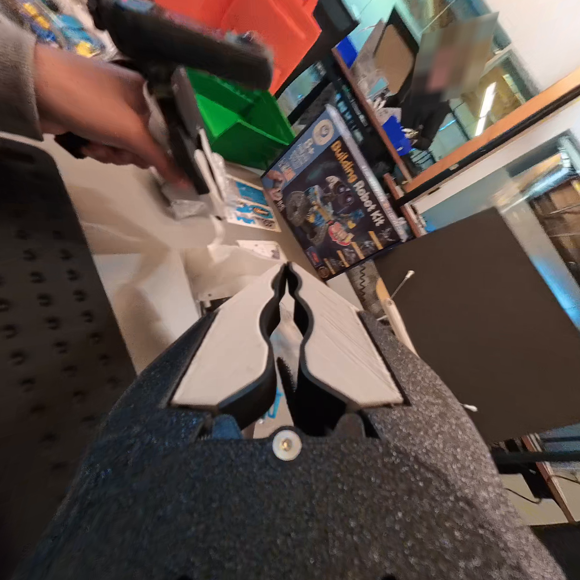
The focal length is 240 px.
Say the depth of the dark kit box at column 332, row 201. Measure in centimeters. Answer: Its depth is about 56.4 centimeters.
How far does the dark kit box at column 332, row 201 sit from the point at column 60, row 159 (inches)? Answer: ~18.3 inches
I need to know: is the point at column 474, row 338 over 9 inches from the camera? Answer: yes
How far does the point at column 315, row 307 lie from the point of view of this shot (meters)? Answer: 0.097 meters.
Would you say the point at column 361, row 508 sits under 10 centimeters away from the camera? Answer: yes
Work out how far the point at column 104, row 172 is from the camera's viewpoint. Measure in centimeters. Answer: I'd say 32.0 centimeters.
